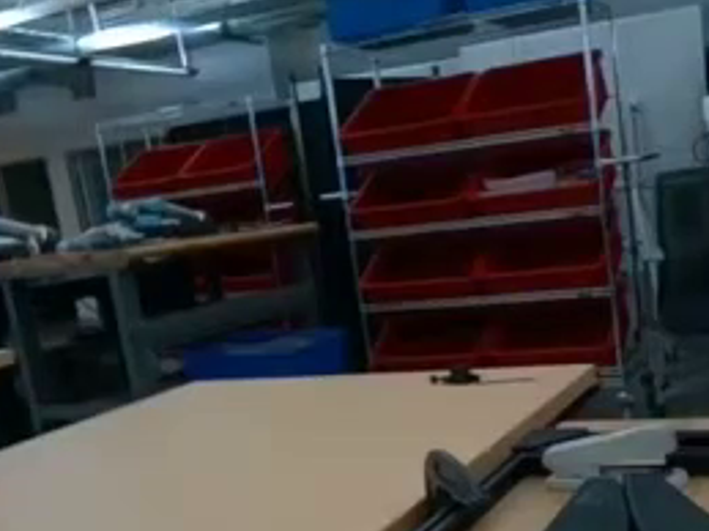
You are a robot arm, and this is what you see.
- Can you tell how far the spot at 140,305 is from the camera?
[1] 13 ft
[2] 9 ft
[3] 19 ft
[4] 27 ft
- [1]
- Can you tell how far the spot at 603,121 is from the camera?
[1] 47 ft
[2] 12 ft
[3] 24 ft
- [2]
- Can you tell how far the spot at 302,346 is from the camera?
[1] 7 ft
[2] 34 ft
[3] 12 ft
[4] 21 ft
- [3]
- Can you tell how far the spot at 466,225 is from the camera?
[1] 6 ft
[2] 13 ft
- [2]
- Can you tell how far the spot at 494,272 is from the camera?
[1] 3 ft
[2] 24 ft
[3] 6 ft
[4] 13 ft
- [4]
